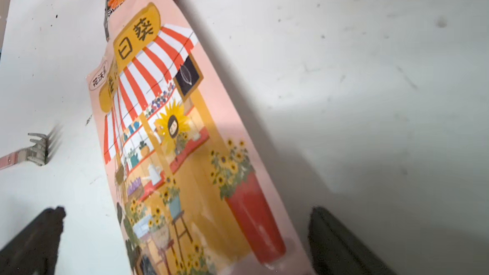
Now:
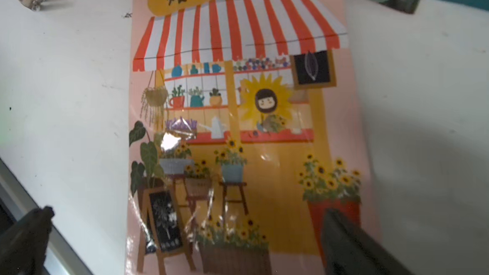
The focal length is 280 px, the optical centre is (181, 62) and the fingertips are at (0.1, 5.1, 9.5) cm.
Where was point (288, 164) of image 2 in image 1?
[200, 171]
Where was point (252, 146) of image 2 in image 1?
[178, 172]
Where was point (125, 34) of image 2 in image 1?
[96, 141]
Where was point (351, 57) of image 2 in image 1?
[202, 45]
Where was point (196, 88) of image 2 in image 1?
[130, 150]
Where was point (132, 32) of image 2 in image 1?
[98, 134]
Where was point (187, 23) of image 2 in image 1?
[116, 105]
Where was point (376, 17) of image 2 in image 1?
out of view
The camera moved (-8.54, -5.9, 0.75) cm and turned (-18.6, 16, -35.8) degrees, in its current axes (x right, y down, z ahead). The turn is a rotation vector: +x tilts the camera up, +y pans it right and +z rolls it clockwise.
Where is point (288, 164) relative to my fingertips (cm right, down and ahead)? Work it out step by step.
In image 1: (200, 171)
Lens distortion: small
With the camera's turn undone = (200, 171) rotated by (18.6, -16, 35.8) degrees = (87, 50)
Parallax in x = 87 - 288 = -201 px
Pixels from centre = 87 - 181 = -94 px
Depth = (focal length × move right - pixels from centre × move ahead) / parallax = (280 × (-8.54) - (-94) × 0.75) / (-201) = (-2391.2 - (-70.5)) / (-201) = -2320.7 / (-201) = 11.5 cm
Right of the camera ≈ 4.4 cm
Down from the camera ≈ 3.9 cm
From the fingertips = (right, down, depth) - fingertips = (4.4, 3.9, 11.5) - (0.1, 5.1, 9.5) = (4.3, -1.2, 2.0) cm
Would closing now pinch that exact spot? no
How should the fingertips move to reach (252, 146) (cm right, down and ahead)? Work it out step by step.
In image 1: (178, 172)
Lens distortion: small
With the camera's turn undone = (178, 172) rotated by (18.6, -16, 35.8) degrees = (67, 39)
Parallax in x = 67 - 252 = -185 px
Pixels from centre = 67 - 181 = -114 px
Depth = (focal length × move right - pixels from centre × move ahead) / parallax = (280 × (-8.54) - (-114) × 0.75) / (-185) = (-2391.2 - (-85.5)) / (-185) = -2305.7 / (-185) = 12.5 cm
Right of the camera ≈ 3.1 cm
Down from the camera ≈ 3.5 cm
From the fingertips = (right, down, depth) - fingertips = (3.1, 3.5, 12.5) - (0.1, 5.1, 9.5) = (3.0, -1.6, 3.0) cm
Would closing now pinch that exact spot? no
